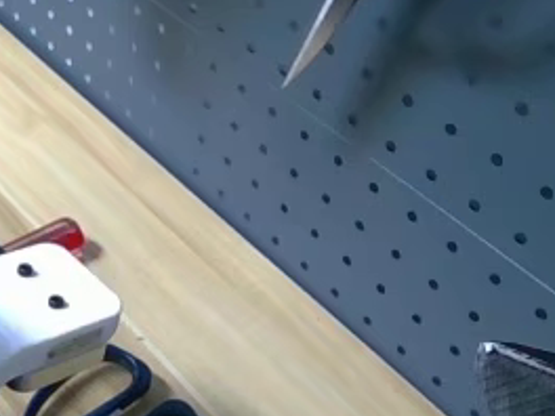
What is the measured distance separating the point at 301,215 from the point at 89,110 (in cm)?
19.8

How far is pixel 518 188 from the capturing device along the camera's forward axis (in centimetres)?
35.8

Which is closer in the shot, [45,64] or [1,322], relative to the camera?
[1,322]

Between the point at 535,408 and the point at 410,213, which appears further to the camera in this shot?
the point at 410,213

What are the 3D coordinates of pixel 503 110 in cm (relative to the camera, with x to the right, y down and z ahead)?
(8.5, -3.6, 34.9)

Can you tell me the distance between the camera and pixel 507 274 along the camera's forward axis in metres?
0.38

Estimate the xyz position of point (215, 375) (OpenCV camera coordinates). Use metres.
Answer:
(-0.031, 0.086, 0.427)

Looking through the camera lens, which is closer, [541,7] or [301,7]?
[541,7]

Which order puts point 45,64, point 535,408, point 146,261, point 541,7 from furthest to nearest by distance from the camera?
point 45,64 → point 146,261 → point 541,7 → point 535,408

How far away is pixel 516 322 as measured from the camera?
0.39 m

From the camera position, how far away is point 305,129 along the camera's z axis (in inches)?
17.38

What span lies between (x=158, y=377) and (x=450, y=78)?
7.73 inches

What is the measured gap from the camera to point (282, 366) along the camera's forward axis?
1.437 feet

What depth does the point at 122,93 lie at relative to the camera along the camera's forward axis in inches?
22.14

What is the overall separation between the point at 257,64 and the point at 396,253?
4.73 inches

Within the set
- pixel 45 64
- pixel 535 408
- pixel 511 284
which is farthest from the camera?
pixel 45 64

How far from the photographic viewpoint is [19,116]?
567mm

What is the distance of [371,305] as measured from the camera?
0.45 meters

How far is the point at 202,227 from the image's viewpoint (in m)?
0.51

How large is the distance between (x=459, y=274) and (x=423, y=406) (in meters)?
0.08

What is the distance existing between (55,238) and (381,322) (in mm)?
184

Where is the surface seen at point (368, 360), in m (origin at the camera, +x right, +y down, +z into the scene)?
(0.048, 0.082, 0.453)

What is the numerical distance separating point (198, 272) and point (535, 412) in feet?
1.28
